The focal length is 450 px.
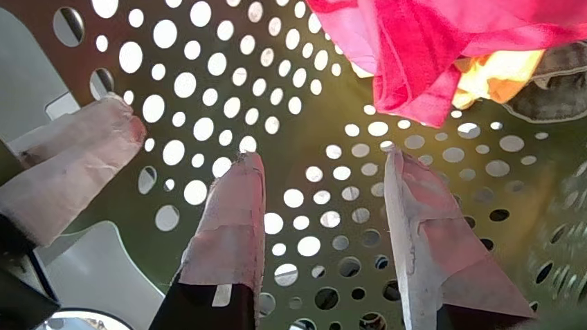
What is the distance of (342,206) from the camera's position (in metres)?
0.359

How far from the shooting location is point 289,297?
1.064 feet

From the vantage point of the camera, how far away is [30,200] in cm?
21.5

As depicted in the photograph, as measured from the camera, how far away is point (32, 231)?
0.217 metres

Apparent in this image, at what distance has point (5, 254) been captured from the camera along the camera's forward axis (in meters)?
0.203
